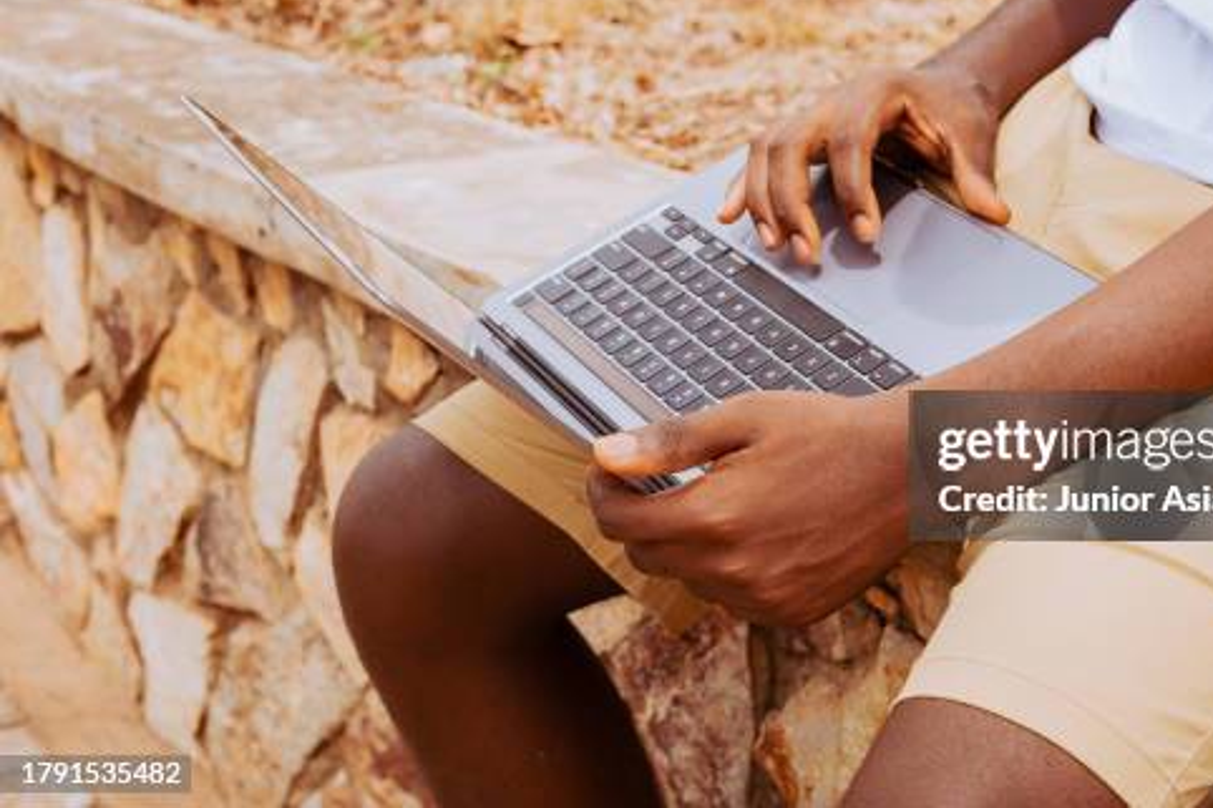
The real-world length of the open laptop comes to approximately 1.5ft.
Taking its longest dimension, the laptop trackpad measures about 0.5ft.
